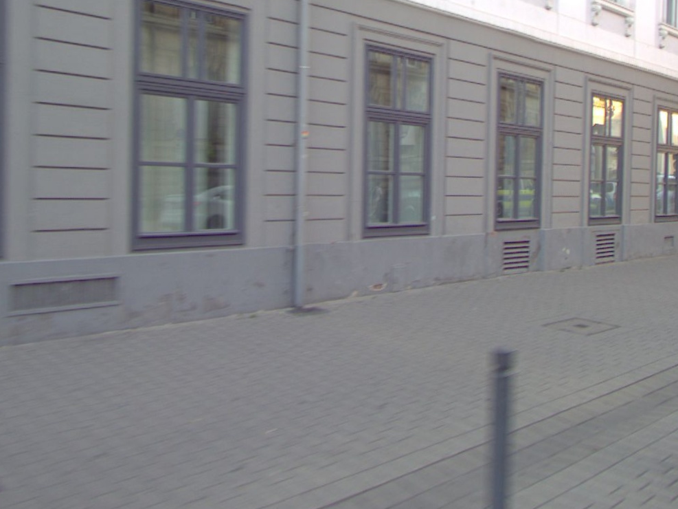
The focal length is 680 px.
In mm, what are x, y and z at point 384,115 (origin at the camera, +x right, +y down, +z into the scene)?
(601, -1766, 8973)

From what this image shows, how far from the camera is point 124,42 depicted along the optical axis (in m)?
6.30

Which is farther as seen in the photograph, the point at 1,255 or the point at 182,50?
the point at 182,50

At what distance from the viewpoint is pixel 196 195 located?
7.03 m

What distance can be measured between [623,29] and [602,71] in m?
1.18

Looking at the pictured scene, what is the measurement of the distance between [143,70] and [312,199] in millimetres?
2581

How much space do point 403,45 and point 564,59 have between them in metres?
4.25

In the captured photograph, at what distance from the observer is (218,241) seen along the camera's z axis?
7.25 metres

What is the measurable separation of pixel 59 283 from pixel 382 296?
13.2ft

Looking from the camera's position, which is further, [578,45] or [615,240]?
[615,240]

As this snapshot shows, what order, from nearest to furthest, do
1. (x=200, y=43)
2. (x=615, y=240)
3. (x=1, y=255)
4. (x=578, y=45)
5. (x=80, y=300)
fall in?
(x=1, y=255) → (x=80, y=300) → (x=200, y=43) → (x=578, y=45) → (x=615, y=240)

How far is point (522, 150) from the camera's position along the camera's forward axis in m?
11.5

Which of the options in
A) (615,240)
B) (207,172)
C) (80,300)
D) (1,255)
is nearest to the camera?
(1,255)

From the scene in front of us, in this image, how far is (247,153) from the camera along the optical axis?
24.5ft

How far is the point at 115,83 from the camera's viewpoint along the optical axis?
6288mm

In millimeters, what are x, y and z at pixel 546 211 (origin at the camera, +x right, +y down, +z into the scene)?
(3566, -724, 11964)

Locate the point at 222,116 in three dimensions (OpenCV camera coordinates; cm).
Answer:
(-137, -156, 790)

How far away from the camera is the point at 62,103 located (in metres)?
5.92

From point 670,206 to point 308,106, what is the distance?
11.0 metres

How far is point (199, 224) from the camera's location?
307 inches

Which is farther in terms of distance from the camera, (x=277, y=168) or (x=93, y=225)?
(x=277, y=168)

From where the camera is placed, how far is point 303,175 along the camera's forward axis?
25.8ft

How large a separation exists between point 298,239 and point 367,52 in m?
2.55
